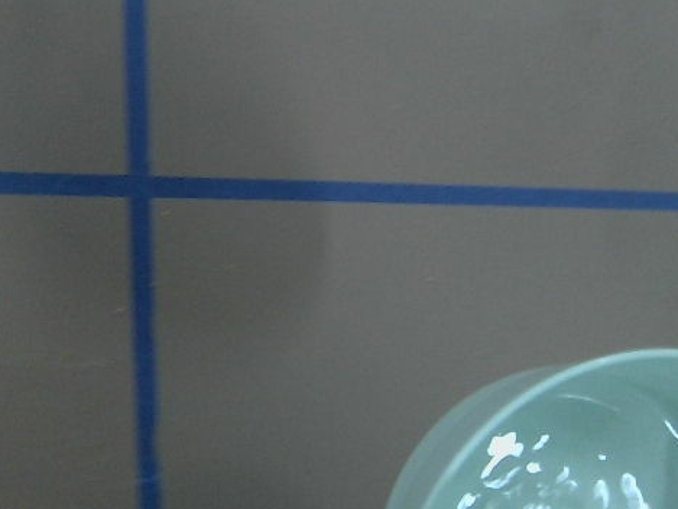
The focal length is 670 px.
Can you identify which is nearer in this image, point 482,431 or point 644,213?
point 482,431

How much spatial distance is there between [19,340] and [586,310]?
10.83 inches

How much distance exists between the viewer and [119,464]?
312mm

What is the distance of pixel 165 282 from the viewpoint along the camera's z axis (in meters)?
0.310

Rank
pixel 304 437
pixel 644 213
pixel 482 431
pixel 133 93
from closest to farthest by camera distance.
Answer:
pixel 482 431, pixel 133 93, pixel 304 437, pixel 644 213

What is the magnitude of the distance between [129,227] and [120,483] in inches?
4.68

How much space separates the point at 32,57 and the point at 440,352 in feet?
0.767

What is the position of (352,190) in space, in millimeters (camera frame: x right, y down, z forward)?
(6, -31, 323)

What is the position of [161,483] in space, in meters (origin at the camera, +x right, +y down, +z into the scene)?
(-0.083, 0.107, 0.315)

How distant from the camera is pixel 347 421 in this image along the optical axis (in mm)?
330

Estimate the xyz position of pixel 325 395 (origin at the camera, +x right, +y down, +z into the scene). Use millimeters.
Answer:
(-6, 68, 327)

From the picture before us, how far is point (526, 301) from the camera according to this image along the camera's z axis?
0.342 meters

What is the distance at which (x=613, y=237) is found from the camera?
34.8 cm

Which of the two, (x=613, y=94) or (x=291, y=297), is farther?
(x=613, y=94)

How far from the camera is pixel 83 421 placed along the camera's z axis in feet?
1.010

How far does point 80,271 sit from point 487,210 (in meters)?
0.196

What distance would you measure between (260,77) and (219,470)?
18.7 centimetres

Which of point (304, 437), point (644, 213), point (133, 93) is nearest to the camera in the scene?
point (133, 93)

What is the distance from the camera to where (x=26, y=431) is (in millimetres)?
304

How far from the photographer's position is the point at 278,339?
321 mm

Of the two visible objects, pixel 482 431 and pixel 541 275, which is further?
pixel 541 275

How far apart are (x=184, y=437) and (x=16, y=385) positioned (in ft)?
0.258

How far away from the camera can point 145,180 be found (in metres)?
0.306
